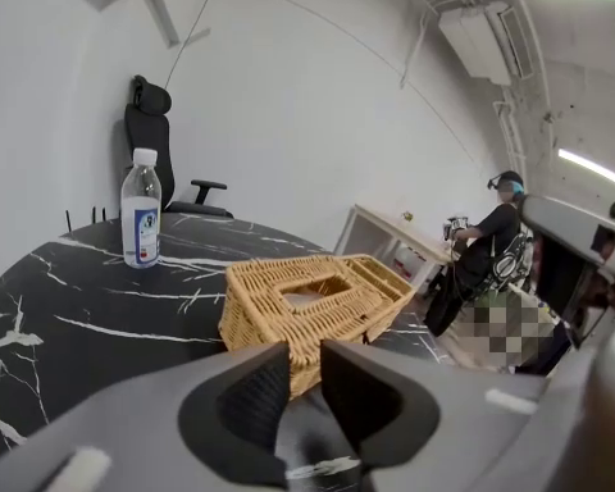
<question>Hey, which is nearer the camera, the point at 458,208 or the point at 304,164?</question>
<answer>The point at 304,164 sits closer.</answer>
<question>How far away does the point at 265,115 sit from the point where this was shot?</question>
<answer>Approximately 1.20m.</answer>
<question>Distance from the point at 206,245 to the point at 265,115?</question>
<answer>Roughly 1.25m.</answer>
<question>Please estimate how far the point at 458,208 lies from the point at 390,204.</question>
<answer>It's about 1.80m.</answer>
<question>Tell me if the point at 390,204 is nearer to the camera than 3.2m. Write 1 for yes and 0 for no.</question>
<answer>1</answer>
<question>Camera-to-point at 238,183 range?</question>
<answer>Around 1.36m.</answer>
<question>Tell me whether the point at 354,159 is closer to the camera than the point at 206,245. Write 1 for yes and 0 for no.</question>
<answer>0</answer>
